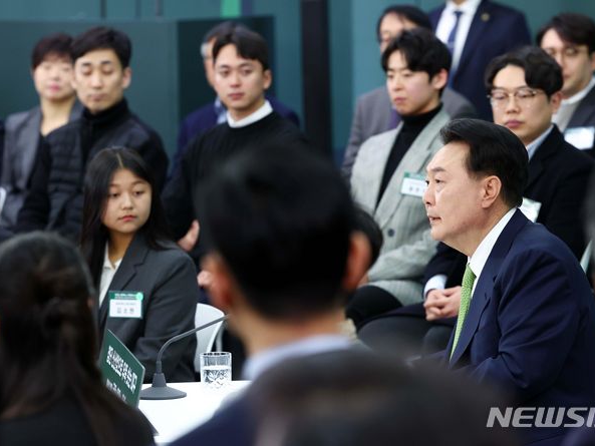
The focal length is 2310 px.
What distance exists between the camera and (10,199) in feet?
37.7

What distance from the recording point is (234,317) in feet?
8.99

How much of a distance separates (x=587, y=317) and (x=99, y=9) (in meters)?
8.57

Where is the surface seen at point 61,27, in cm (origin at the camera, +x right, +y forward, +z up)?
(-135, 1323, 112)

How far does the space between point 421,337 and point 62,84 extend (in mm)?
3597

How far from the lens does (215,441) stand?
2.55m

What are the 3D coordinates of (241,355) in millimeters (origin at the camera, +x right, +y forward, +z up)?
(-239, 9834, -563)

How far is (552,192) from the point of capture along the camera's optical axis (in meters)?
8.66

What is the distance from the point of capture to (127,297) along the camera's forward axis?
7.94 m

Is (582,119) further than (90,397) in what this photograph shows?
Yes

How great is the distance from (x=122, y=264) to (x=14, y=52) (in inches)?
218

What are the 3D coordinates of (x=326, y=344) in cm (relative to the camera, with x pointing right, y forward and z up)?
(3, 256, -13)

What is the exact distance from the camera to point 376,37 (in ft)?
42.4

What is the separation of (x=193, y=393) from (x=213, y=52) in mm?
4200

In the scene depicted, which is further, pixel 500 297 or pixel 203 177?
pixel 203 177

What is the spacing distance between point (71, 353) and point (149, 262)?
4.66 m

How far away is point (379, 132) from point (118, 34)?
4.30 ft

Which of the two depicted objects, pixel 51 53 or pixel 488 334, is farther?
pixel 51 53

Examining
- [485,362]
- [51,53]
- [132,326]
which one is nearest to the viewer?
[485,362]

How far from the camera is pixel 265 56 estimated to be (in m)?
10.5

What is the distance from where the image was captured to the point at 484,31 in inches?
438

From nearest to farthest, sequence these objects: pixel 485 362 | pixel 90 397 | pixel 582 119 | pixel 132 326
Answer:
pixel 90 397 < pixel 485 362 < pixel 132 326 < pixel 582 119

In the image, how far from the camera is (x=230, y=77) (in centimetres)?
1026
